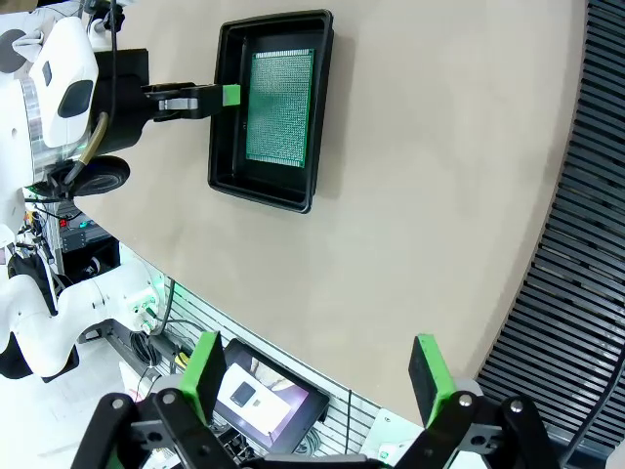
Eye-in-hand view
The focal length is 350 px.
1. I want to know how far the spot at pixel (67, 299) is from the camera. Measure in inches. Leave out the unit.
26
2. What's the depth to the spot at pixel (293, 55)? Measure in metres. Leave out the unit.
0.31
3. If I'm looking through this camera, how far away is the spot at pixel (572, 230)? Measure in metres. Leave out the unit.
0.20
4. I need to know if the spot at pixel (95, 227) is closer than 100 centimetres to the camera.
No
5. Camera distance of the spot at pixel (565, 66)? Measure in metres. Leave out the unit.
0.19
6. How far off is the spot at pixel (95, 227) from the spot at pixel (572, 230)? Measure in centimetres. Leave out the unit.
207
